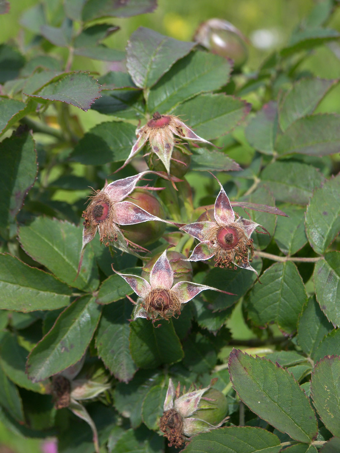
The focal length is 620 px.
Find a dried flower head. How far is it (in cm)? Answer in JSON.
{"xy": [162, 291], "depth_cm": 18.3}
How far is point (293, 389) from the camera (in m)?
0.19
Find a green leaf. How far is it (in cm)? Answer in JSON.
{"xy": [273, 395], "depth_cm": 18.8}
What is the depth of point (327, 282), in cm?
20.9
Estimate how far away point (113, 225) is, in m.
0.19
